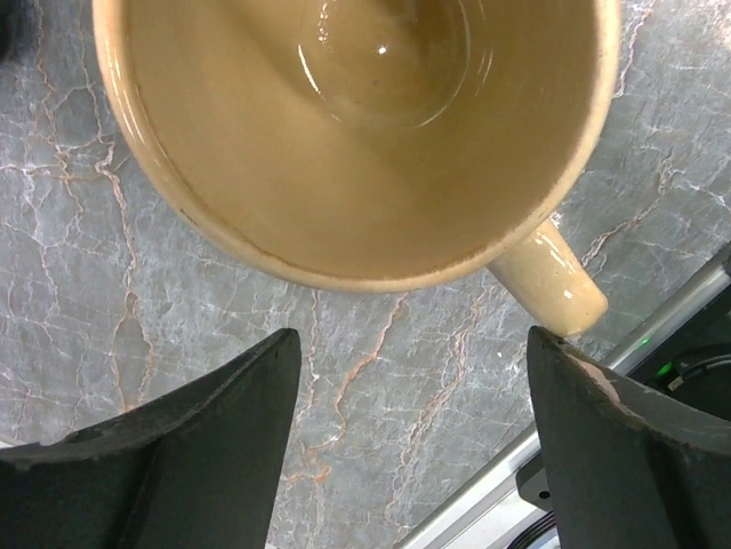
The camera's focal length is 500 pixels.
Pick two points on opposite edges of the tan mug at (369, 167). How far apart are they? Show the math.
Physical size ≈ 7.9 cm
Endpoints: (142, 167), (581, 167)
Size in the image = 581 - 142 = 439 px
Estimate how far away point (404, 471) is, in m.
0.262
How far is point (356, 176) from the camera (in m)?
0.138
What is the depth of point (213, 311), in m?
0.217
